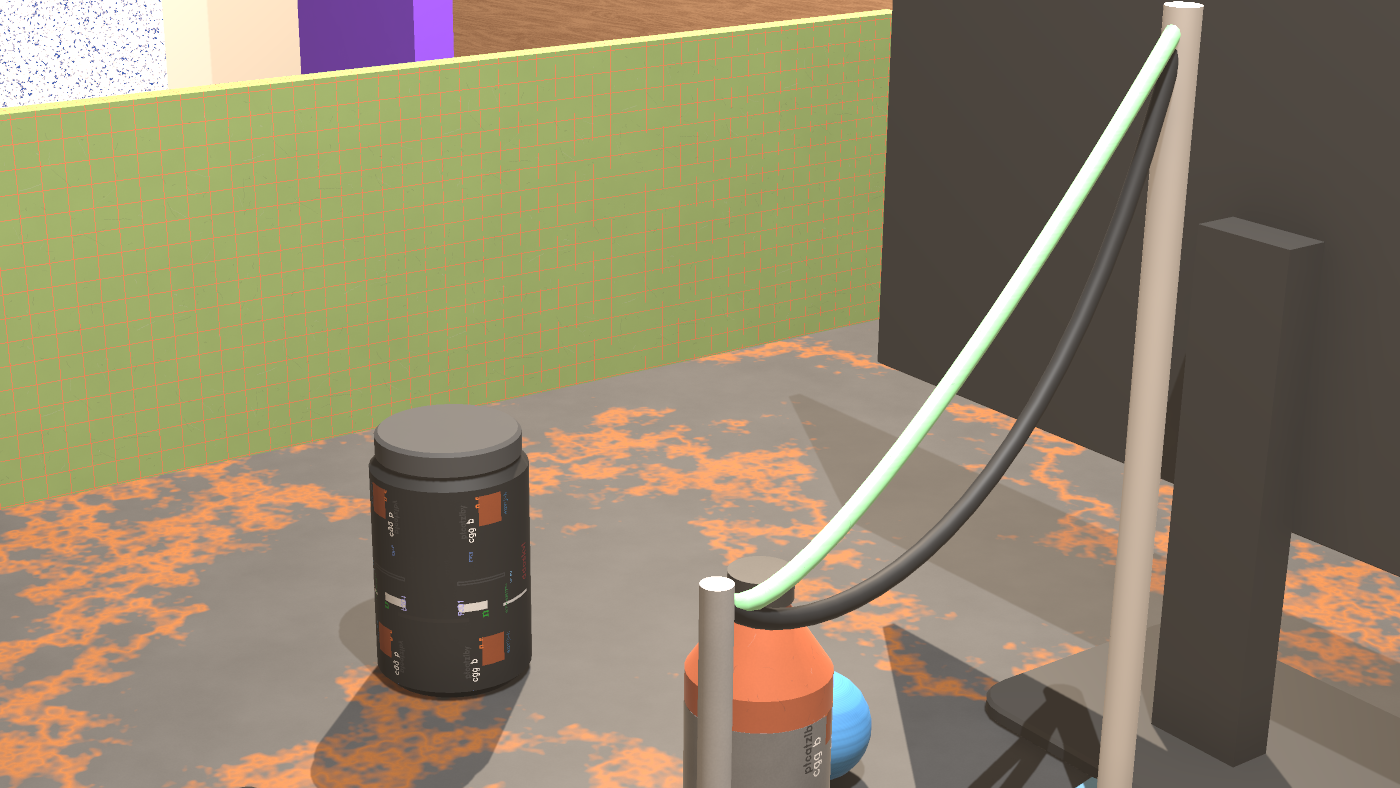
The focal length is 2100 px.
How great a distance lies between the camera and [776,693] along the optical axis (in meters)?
0.91

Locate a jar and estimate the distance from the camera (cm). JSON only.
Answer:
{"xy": [451, 549], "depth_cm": 110.4}

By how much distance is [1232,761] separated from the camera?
105.8 centimetres

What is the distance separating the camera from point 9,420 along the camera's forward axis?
57.21 inches

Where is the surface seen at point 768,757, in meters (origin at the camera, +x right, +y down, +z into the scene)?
(0.030, 0.159, 0.920)

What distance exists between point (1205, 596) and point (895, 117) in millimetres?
338

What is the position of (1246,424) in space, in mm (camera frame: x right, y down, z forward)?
(262, 15, 1008)

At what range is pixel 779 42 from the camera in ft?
5.74

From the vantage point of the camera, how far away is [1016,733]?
3.629 feet

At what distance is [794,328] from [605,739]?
0.80 m

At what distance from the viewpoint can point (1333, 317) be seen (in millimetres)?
987

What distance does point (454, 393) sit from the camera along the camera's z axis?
5.448ft

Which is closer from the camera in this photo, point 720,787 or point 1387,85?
point 720,787

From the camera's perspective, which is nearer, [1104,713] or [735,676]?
[735,676]

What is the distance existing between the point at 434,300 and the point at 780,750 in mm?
780

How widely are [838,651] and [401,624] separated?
25.0 cm

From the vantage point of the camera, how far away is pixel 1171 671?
1081 millimetres

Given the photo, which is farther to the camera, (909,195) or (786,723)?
(909,195)
